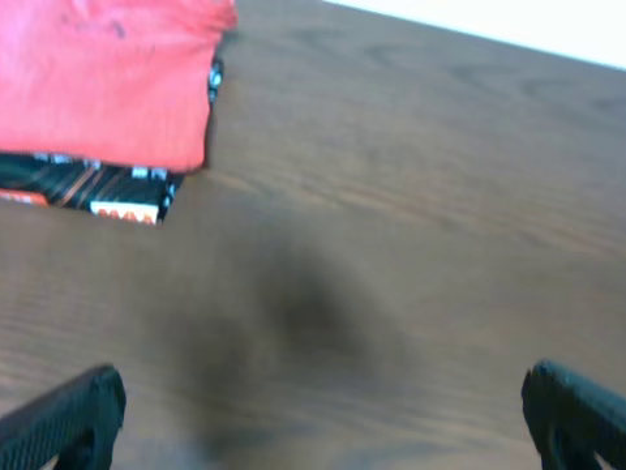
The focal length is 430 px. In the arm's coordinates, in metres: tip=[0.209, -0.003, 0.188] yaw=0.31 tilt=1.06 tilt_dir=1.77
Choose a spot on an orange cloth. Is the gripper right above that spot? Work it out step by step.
Orange cloth: pixel (71, 77)
Where the gripper would land: below the image
Error right in the image ≈ -0.170 m
Error up in the image ≈ 0.250 m
Image right, in the arm's axes = (cos(yaw), sin(yaw)) = (cos(0.31), sin(0.31)) = (0.952, 0.305)
Image up, in the arm's axes = (-sin(yaw), cos(yaw)) = (-0.305, 0.952)
Move = error right · image right + error up · image up = -0.170 · (0.952, 0.305) + 0.250 · (-0.305, 0.952) = (-0.238, 0.186) m
Goal = tip + move = (0.209, -0.003) + (-0.238, 0.186) = (-0.029, 0.183) m
Distance to move = √((-0.238)² + 0.186²) = 0.302 m
Lined up (within 0.02 m)? 0.302 ≥ 0.02, so no
